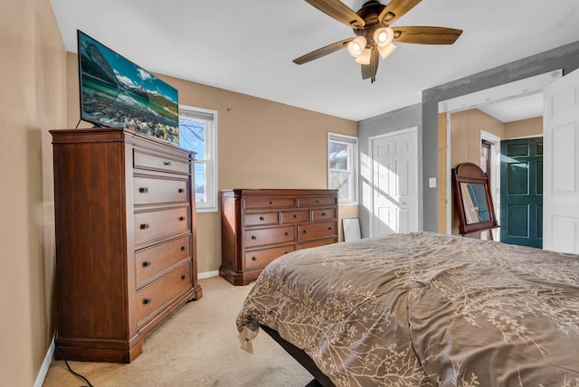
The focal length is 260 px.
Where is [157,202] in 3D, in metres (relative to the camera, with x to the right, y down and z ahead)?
(-1.02, 0.07, 2.03)

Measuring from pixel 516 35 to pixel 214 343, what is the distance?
3.58 meters

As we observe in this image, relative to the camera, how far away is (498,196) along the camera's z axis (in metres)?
4.98

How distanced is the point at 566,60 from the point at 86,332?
456cm

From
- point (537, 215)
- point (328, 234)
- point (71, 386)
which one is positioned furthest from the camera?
point (537, 215)

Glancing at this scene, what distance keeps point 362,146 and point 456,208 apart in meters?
1.95

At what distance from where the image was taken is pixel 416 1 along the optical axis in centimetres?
146

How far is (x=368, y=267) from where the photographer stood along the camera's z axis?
1.19m

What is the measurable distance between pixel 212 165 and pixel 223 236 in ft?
3.03

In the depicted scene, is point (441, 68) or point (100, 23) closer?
point (100, 23)

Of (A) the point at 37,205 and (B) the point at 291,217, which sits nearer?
(A) the point at 37,205

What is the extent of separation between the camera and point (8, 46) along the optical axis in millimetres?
1192

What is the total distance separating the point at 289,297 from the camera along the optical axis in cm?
129

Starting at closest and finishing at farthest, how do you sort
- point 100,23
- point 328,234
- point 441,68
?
point 100,23 → point 441,68 → point 328,234

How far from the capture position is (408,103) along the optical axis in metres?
4.05

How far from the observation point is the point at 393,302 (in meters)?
0.92

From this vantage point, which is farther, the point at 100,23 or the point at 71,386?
the point at 100,23

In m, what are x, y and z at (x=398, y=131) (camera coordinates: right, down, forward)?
(1.80, -1.02, 4.31)

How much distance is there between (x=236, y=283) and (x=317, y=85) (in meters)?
2.62

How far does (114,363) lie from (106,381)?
154 mm

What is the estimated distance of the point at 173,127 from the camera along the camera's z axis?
8.46 ft

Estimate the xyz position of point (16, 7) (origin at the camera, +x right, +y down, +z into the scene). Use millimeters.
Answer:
(-1338, -912, 1284)

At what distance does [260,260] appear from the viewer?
3.17m
